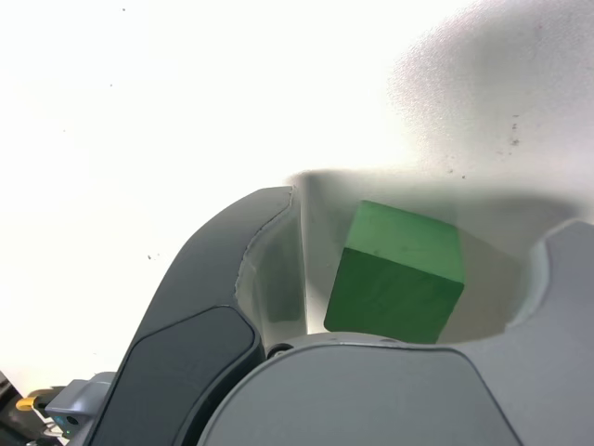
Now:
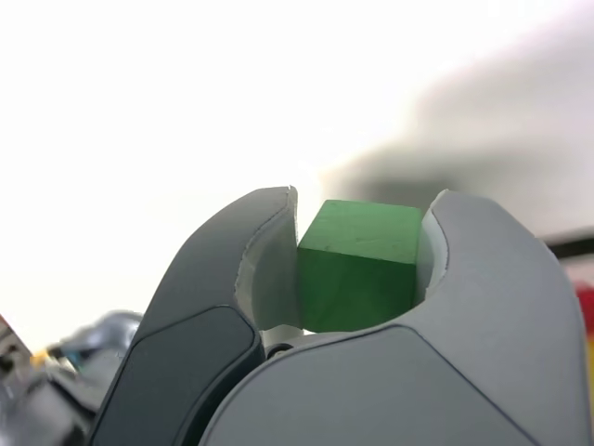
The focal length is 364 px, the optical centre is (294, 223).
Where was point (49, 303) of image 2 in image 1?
[36, 349]
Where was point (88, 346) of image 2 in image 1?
[75, 412]
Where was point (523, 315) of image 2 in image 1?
out of view
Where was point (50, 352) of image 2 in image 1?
[37, 406]
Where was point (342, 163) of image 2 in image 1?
hidden
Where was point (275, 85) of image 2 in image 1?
[336, 160]
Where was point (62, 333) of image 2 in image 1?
[51, 378]
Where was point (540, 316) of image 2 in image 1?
out of view
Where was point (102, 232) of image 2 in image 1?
[97, 291]
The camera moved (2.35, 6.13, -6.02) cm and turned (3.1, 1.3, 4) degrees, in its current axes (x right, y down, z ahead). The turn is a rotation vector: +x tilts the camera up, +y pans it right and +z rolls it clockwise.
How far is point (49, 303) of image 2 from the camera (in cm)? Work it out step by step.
Match in image 1: (36, 349)
Lens distortion: small
With the camera's turn undone = (36, 349) rotated by (-3.1, -1.3, -4) degrees = (28, 393)
Shift in y = 393 - 303 = 90 px
Pixels from centre = 393 - 223 = 170 px
Depth = (focal length · move down - pixels from centre · move ahead) / shift = (364 · 6.13 - 170 · (-6.02)) / 90 = (2231.32 - (-1023.4)) / 90 = 3254.72 / 90 = 36.2 cm
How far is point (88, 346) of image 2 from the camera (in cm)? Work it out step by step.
Match in image 1: (75, 412)
Lens distortion: small
With the camera's turn undone = (75, 412) rotated by (-3.1, -1.3, -4) degrees = (72, 457)
Shift in y = 457 - 346 = 111 px
Pixels from centre = 457 - 223 = 234 px
Depth = (focal length · move down - pixels from centre · move ahead) / shift = (364 · 6.13 - 234 · (-6.02)) / 111 = (2231.32 - (-1408.68)) / 111 = 3640 / 111 = 32.8 cm
